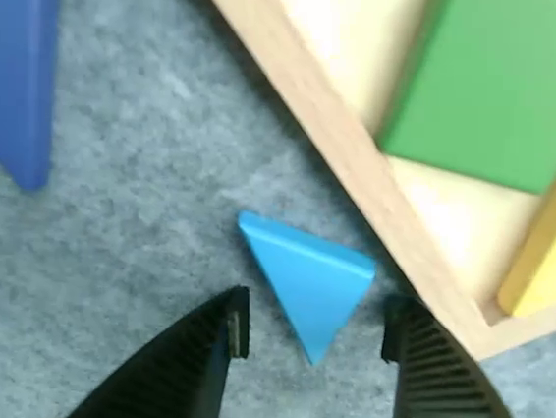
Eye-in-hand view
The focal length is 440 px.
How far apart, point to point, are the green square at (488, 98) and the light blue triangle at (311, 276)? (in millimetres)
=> 52 millimetres.
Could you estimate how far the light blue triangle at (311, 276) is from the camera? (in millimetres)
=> 103 millimetres.
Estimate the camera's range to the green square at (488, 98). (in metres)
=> 0.079 metres.
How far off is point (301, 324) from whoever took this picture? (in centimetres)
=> 11.0 centimetres.
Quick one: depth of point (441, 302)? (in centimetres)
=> 10.3 centimetres.
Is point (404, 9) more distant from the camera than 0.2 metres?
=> Nope.
